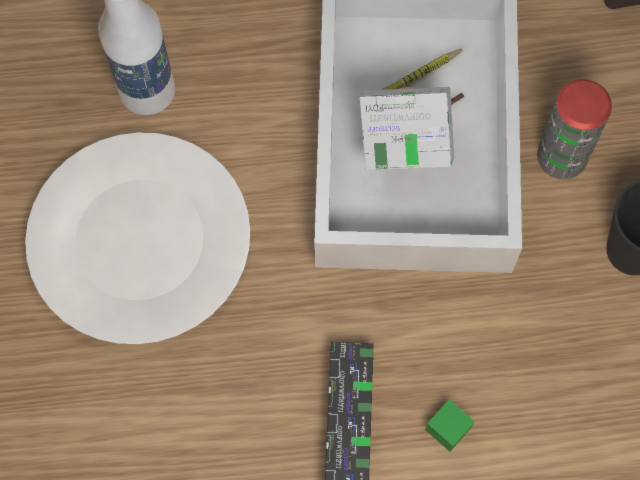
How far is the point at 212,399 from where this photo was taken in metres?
1.312

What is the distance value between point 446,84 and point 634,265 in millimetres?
281

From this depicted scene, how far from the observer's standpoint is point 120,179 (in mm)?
1384

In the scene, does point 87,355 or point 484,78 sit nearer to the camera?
point 87,355

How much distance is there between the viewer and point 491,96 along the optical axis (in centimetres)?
141.6

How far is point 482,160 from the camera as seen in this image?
1392 millimetres

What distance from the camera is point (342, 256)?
1.321 meters

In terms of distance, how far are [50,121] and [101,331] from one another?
245 millimetres

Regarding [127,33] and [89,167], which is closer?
[127,33]

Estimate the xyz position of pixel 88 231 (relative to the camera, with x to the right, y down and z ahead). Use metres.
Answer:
(-0.238, -0.009, 1.367)

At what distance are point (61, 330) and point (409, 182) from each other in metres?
0.386

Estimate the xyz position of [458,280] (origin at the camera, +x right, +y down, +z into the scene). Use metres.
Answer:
(0.141, 0.041, 1.351)

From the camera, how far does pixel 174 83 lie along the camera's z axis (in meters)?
1.422

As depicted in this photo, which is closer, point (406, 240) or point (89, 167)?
point (406, 240)

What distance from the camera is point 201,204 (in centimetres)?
137.3

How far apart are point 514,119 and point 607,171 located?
0.433 ft

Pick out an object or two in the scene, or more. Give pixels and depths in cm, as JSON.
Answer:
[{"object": "plate", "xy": [137, 238], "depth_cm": 136.4}, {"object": "cube", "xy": [449, 425], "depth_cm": 126.9}]

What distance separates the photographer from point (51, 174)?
1.392 meters
